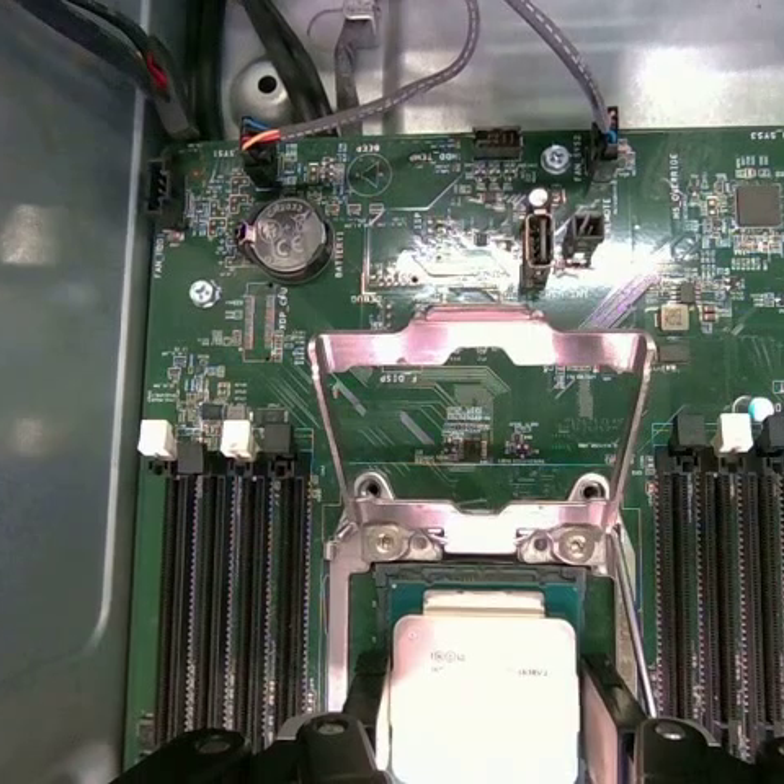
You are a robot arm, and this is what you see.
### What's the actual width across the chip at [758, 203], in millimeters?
Around 12 mm, I'd say.

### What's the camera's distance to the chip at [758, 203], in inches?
About 6.6 in from the camera.

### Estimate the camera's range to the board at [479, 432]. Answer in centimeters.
I'd estimate 16.6 cm.

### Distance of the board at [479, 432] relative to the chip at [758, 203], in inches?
roughly 3.7 in

